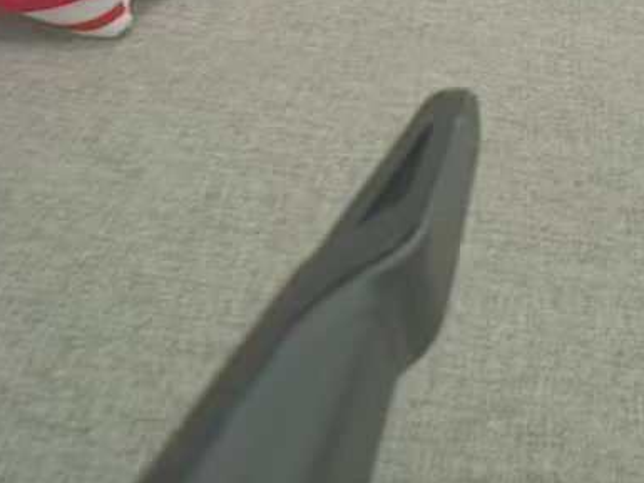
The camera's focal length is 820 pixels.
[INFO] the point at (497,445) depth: 180 millimeters
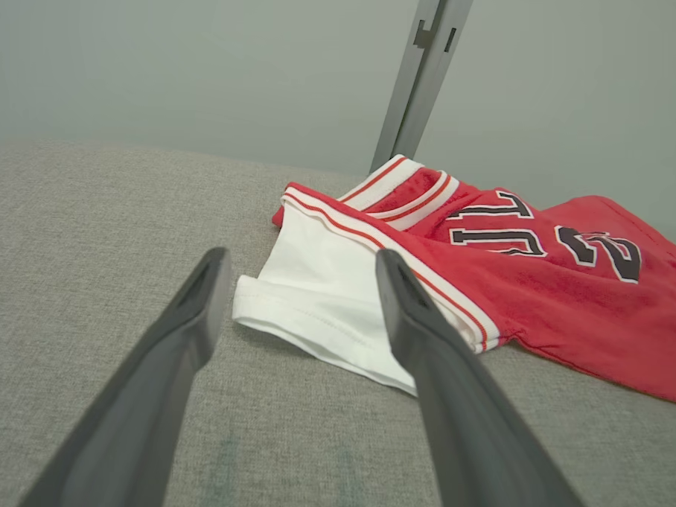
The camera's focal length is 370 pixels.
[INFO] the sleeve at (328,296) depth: 200 millimeters
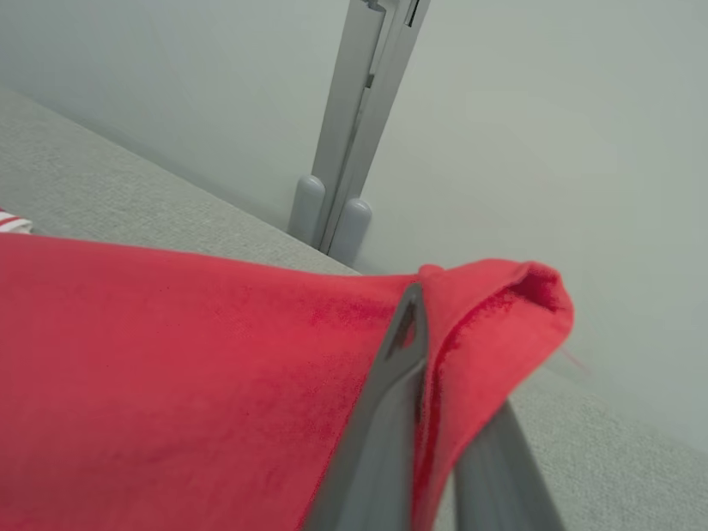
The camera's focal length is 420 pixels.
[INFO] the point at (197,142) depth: 640 millimeters
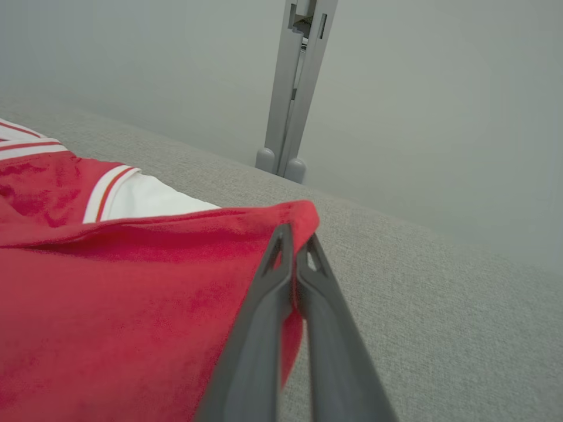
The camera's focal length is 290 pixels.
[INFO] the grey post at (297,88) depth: 539 millimeters
